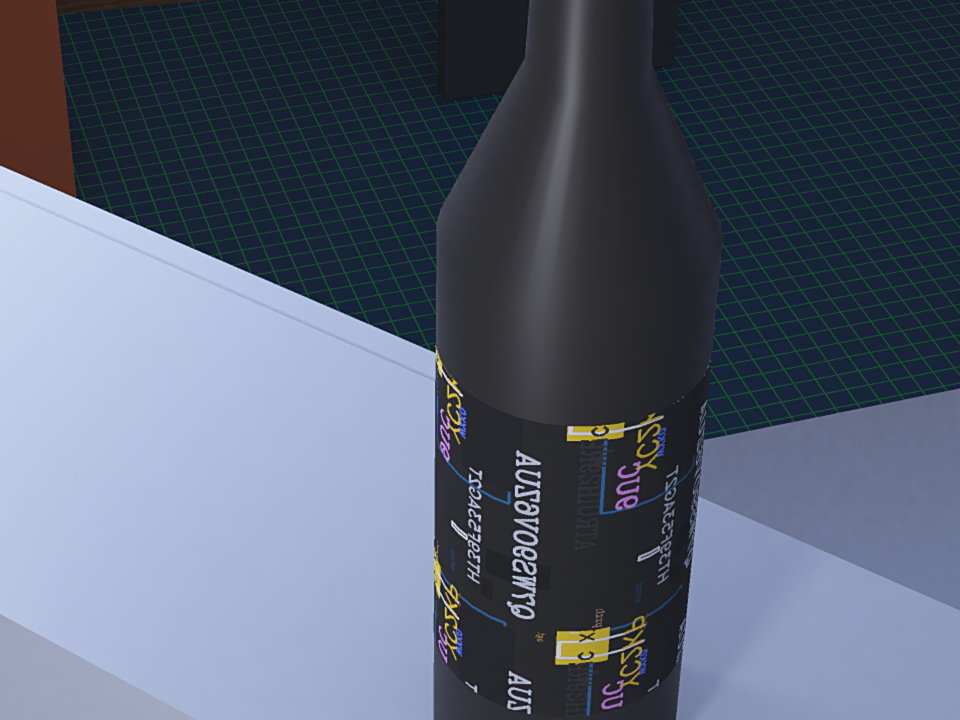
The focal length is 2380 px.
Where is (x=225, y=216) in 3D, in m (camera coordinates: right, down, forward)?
(-0.364, -0.205, 3.396)

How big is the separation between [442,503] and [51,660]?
0.570ft

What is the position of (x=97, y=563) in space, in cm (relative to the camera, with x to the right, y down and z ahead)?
(-12.8, 6.8, 79.6)

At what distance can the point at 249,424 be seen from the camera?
2.802 feet

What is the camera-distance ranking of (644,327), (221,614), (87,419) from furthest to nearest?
(87,419)
(221,614)
(644,327)

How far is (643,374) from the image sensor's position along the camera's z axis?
61.6 centimetres

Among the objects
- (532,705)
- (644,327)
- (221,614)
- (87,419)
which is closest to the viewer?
(644,327)

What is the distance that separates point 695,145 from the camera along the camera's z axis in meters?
3.562

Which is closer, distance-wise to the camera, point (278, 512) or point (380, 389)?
point (278, 512)

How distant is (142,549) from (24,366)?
11.2 cm

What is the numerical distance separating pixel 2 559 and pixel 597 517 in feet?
0.811

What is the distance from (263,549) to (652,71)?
0.273 m

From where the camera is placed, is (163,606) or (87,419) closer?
(163,606)

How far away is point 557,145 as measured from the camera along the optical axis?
1.935 ft

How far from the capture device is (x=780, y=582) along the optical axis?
31.26 inches

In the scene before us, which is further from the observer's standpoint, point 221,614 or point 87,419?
point 87,419

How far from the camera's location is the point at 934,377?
3133mm

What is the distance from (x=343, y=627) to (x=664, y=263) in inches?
8.82

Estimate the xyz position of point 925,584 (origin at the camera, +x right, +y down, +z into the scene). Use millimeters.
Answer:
(289, 146, 1543)

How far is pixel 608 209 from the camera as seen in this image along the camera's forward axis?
59.3 centimetres

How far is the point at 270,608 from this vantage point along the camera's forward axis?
2.560 ft

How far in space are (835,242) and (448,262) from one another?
110.43 inches

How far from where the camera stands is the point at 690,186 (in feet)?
1.999
